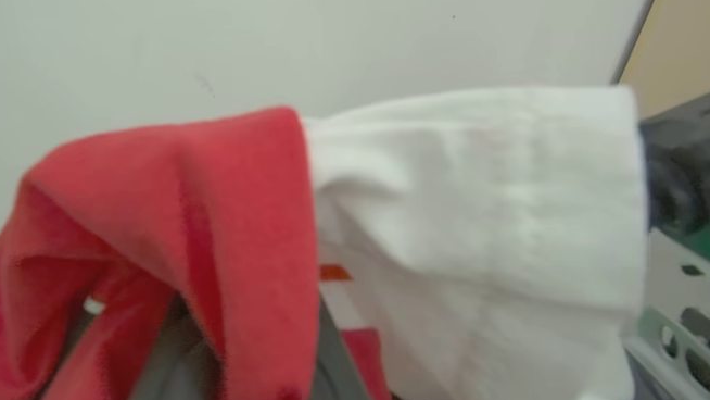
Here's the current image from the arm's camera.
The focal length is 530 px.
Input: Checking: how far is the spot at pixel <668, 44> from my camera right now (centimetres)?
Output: 154 centimetres
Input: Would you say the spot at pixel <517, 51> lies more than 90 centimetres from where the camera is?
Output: yes
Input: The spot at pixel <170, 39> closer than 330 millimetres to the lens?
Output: no
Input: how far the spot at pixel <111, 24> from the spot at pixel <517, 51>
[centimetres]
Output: 94 centimetres
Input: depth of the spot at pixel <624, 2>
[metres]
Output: 1.54 metres
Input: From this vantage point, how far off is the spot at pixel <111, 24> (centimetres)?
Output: 58 centimetres
